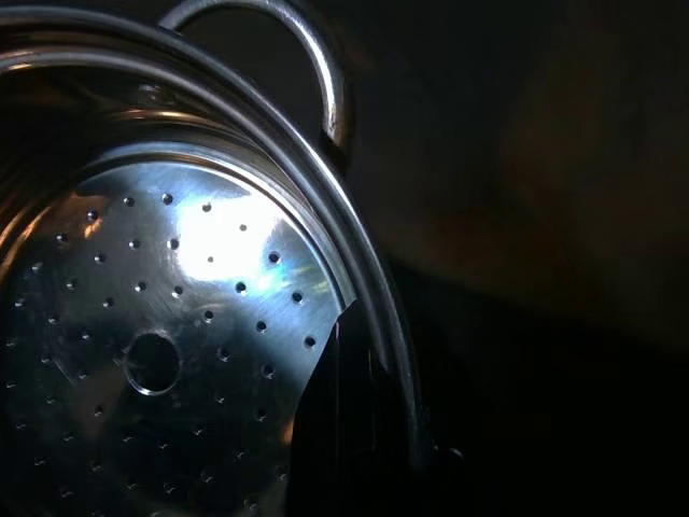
(1) i need the depth for the spot at column 213, row 285
(in centimetres) Roughly is fine. Reply in plain English.
Solution: Somewhere near 16 cm.
(2) how far away is the spot at column 348, row 247 from the camera in this shot
(in centimetres) Roughly is fine. Reply in plain English.
Solution: Its depth is about 10 cm.
(3) Tell me how far into the scene the spot at column 172, row 315 sits, measured from the camera. (in centimetres) Roughly is fine. Reply in plain English.
Solution: Around 17 cm.
(4) Now find how far the spot at column 418, row 442 is from the spot at column 197, row 289. (in centimetres) Roughly is fine. Reply in plain English.
Solution: Around 11 cm.
(5) What's the camera's distance to the spot at column 197, row 289? (in centimetres) Roughly is fine. Reply in plain English.
Solution: About 17 cm from the camera.
(6) Find the depth of the spot at column 59, row 50. (in centimetres) Roughly is fine. Reply in plain English.
Solution: Depth: 12 cm.
